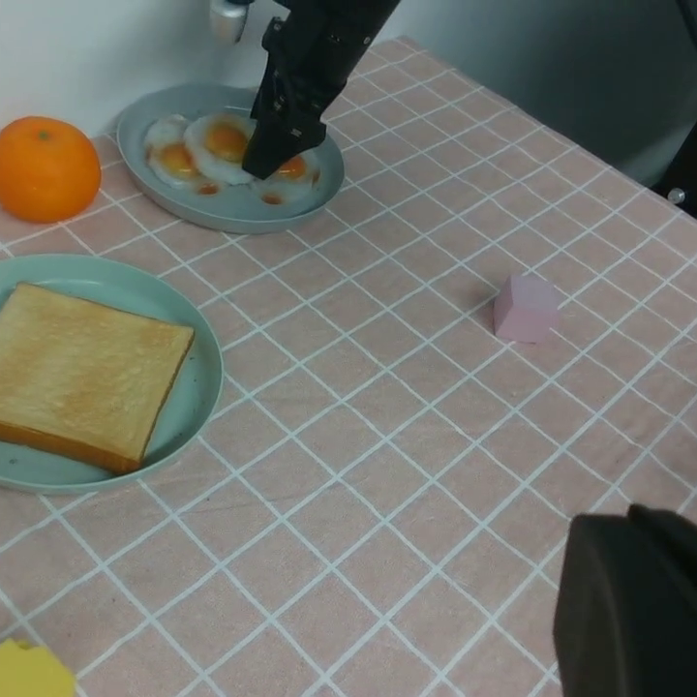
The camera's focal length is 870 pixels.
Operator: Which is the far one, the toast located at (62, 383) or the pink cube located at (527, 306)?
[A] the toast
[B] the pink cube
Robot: B
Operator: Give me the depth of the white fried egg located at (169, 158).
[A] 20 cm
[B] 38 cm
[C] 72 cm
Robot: C
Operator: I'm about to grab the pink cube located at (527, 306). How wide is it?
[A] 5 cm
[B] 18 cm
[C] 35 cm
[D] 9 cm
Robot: A
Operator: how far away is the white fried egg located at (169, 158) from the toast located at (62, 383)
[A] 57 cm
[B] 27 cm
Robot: B
